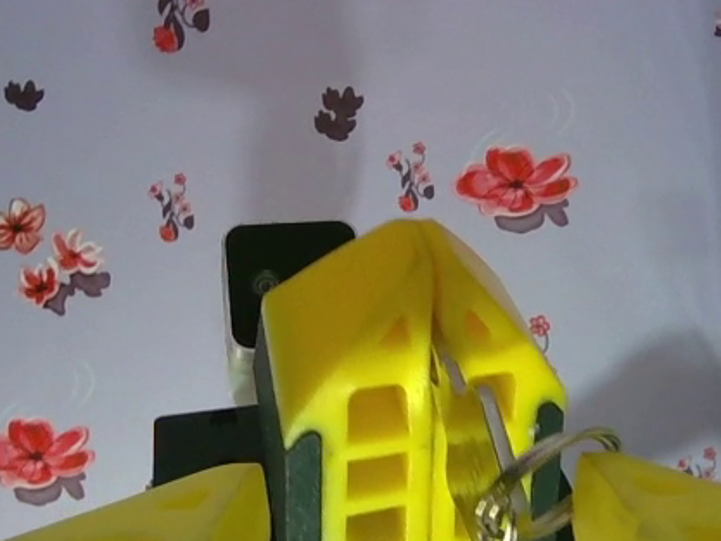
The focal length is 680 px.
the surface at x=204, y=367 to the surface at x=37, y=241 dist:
21.6 centimeters.
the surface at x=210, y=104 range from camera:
68.8 centimeters.
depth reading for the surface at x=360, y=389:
10.8 centimeters.
